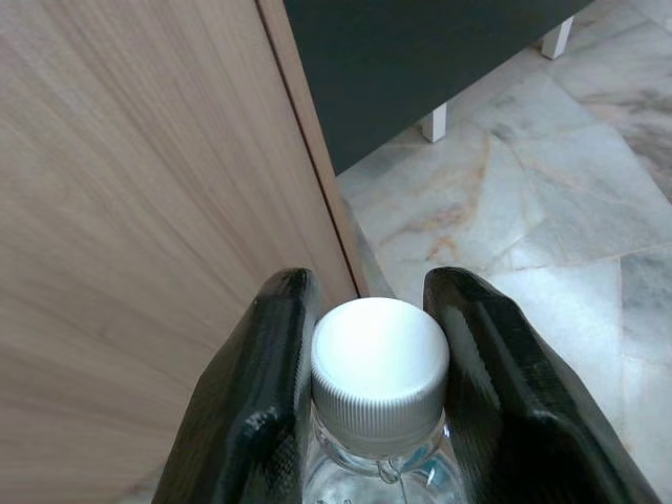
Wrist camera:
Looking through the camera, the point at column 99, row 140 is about 25.3 cm away.
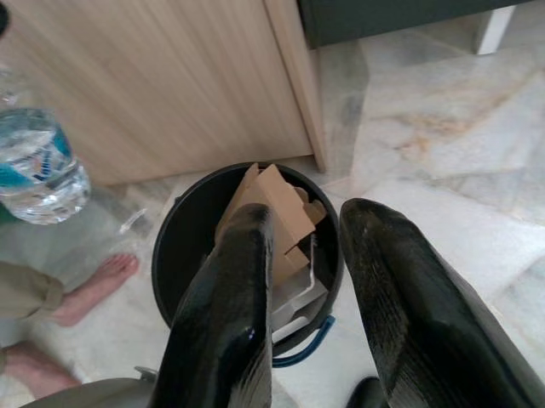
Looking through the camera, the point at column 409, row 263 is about 6.5 cm away.
